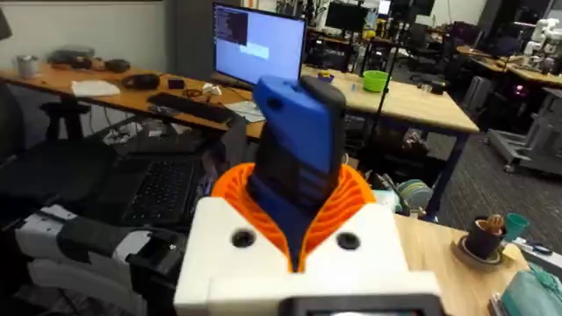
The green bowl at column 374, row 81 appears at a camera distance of 8.3 ft.
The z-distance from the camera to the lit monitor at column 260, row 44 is 5.4 ft.
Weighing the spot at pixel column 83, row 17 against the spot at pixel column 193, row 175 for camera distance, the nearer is the spot at pixel column 193, row 175.
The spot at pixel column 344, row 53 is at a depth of 16.3 ft.
